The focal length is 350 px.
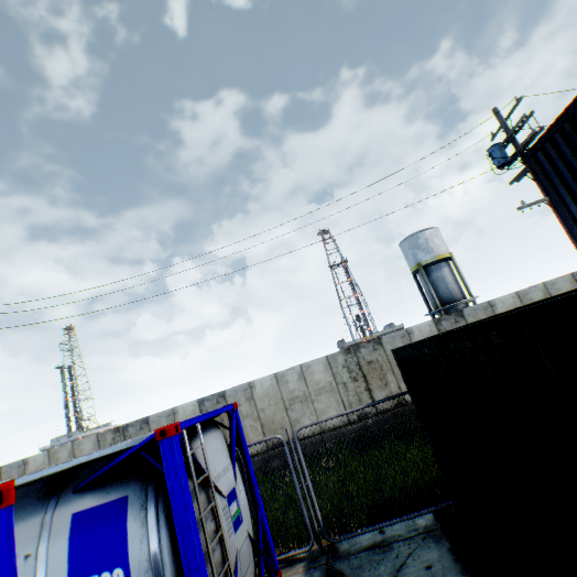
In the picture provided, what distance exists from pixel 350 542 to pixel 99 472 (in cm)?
481

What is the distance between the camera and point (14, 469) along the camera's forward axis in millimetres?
16384

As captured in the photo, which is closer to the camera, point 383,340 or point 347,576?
point 347,576

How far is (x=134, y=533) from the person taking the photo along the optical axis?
4.20 metres

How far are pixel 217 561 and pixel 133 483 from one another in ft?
4.65

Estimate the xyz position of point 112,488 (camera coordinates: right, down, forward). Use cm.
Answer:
(-223, 252, 455)

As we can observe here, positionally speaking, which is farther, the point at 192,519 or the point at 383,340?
the point at 383,340

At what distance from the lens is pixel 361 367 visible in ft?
50.7

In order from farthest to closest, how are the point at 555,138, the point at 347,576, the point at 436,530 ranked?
the point at 555,138 > the point at 436,530 > the point at 347,576

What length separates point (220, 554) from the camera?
4.64 meters

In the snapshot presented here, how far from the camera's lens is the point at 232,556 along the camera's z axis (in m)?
4.87

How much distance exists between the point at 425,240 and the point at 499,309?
1982cm

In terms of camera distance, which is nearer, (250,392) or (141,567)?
(141,567)

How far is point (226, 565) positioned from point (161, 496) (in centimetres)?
122

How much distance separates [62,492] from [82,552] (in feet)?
2.78

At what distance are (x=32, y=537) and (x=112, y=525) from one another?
1094 millimetres

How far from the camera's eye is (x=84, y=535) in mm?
4294

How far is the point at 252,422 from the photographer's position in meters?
15.5

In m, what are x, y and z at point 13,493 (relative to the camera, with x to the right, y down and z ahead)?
(-1.66, 1.24, 2.17)

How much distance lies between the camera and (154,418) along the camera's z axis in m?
16.1

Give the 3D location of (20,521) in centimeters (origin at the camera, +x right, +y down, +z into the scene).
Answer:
(-342, 296, 459)

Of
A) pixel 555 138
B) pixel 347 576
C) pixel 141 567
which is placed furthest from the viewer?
pixel 555 138

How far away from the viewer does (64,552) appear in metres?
4.26
